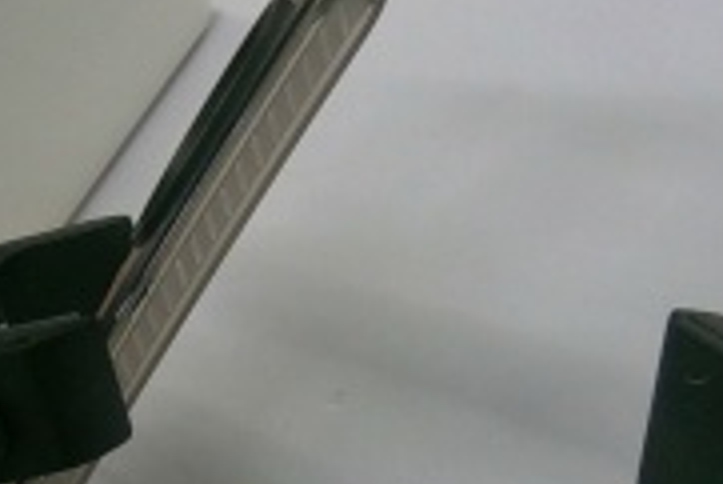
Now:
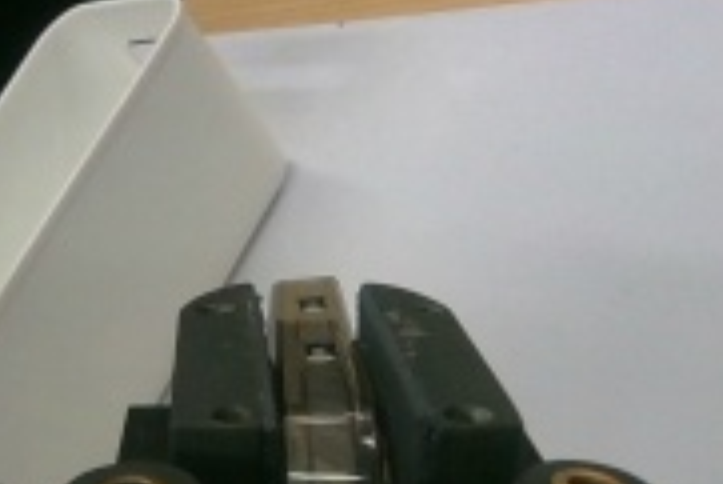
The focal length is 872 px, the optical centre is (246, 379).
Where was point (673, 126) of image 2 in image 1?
out of view
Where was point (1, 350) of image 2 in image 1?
out of view
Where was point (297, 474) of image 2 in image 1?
moved
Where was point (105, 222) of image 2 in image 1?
[22, 20]
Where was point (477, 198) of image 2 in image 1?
[385, 28]
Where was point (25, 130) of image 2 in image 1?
out of view
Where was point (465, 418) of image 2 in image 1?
on the gripper
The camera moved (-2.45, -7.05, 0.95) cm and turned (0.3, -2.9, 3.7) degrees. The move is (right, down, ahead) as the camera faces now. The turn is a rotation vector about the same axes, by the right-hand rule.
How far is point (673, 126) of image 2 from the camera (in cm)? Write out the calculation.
Same point in image 1: out of view, so can't triangulate
Estimated depth ≈ 29.2 cm
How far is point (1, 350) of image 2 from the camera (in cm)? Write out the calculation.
Same point in image 1: out of view, so can't triangulate
Estimated depth ≈ 30.6 cm
